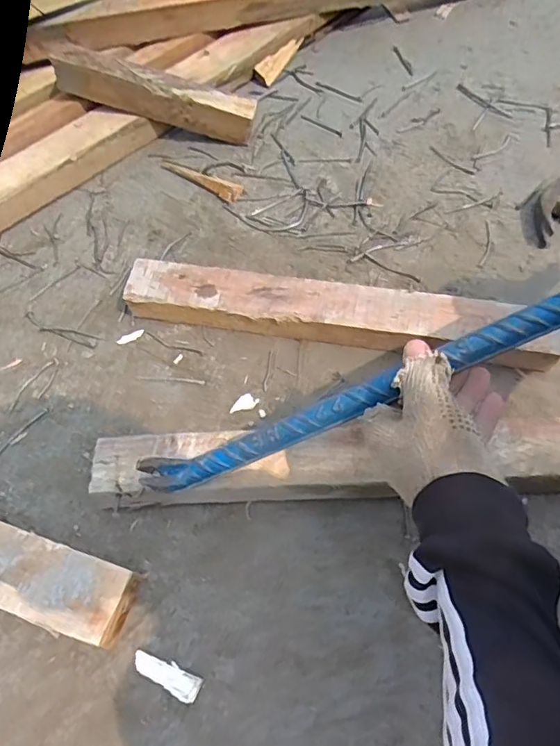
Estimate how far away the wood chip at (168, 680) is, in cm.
45.5
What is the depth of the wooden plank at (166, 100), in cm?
72.1
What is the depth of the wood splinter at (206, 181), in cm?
73.1
